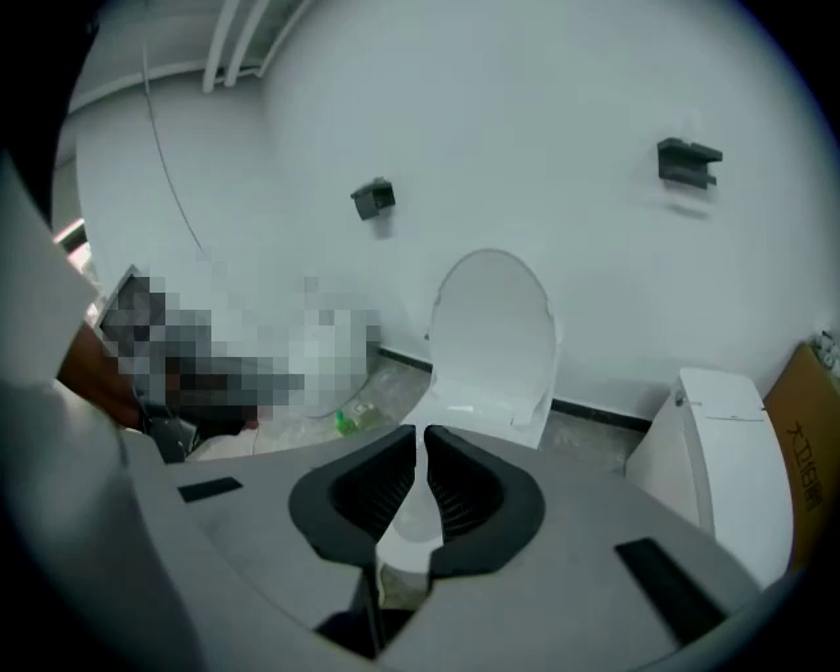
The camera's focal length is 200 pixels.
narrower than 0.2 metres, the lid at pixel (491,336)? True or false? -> false
